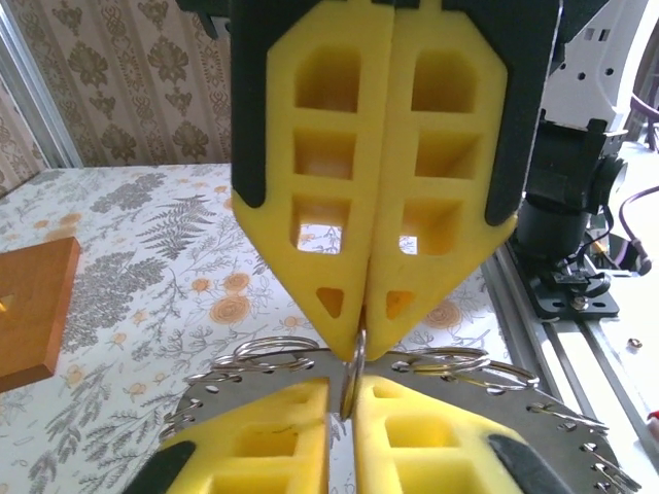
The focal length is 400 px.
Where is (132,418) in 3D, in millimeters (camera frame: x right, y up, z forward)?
(-155, -132, 307)

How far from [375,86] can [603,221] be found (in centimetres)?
44.5

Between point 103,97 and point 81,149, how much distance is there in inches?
5.06

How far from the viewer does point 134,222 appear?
545 mm

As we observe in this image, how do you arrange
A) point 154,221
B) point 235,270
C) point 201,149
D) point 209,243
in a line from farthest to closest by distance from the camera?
1. point 201,149
2. point 154,221
3. point 209,243
4. point 235,270

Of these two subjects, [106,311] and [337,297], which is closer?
[337,297]

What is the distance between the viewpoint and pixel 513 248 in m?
0.425

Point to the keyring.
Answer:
(356, 362)

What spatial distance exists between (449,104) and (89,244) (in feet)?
1.801

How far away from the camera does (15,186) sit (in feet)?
2.220

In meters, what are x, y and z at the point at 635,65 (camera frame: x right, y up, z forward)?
(0.233, 0.140, 0.306)

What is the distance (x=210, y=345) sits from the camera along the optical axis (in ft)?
1.188

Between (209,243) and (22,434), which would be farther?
(209,243)

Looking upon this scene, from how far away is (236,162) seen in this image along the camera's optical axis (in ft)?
0.235

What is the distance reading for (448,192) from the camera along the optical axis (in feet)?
0.238

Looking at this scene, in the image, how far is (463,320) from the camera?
36.7 centimetres

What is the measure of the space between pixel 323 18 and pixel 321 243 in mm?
414

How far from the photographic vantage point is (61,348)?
0.370 meters
